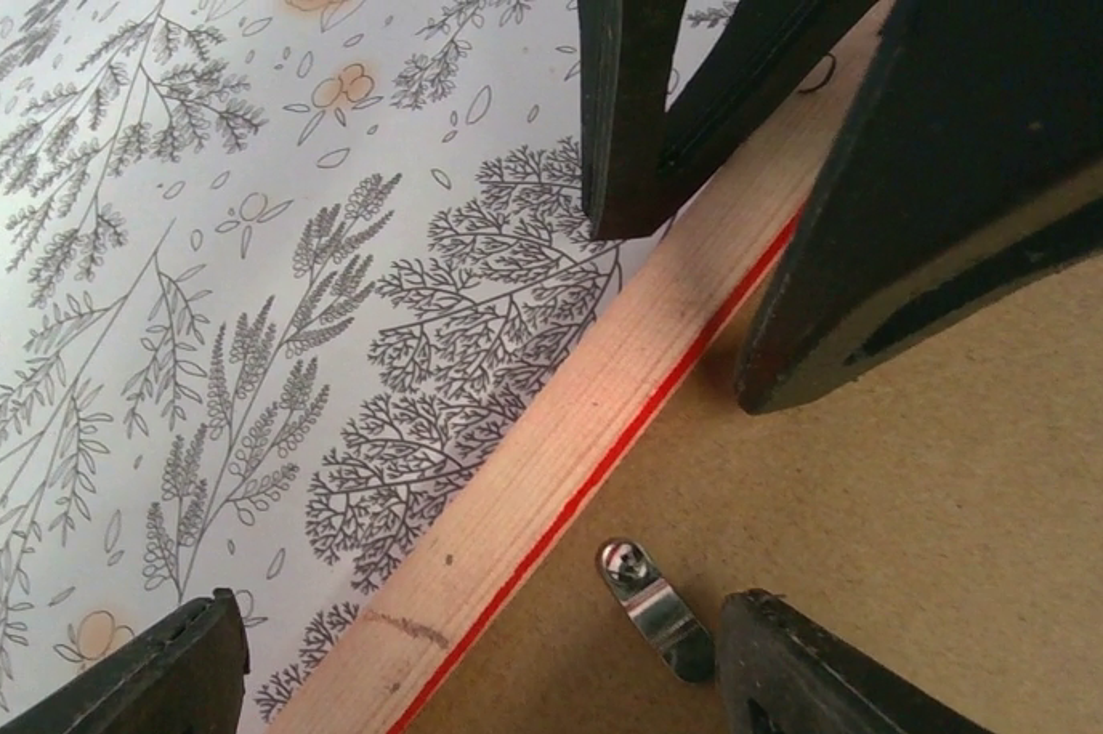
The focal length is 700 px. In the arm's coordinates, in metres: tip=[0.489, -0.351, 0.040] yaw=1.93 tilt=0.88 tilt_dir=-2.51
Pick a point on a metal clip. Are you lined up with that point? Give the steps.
Metal clip: pixel (667, 624)
Going straight down, the gripper lands at: (510, 638)
Offset right in the picture ~ 0.024 m
Offset up in the picture ~ 0.002 m
Picture right, in the arm's axes = (cos(yaw), sin(yaw)) = (cos(1.93), sin(1.93)) = (-0.352, 0.936)
Picture up, in the arm's axes = (-sin(yaw), cos(yaw)) = (-0.936, -0.352)
Move = offset right * picture right + offset up * picture up = 0.024 * (-0.352, 0.936) + 0.002 * (-0.936, -0.352) = (-0.010, 0.022) m
Goal = tip + move = (0.489, -0.351) + (-0.010, 0.022) = (0.479, -0.329) m
Length of the move = sqrt((-0.010)**2 + 0.022**2) = 0.024 m
Lined up (within 0.02 m)? 0.024 >= 0.02, so no
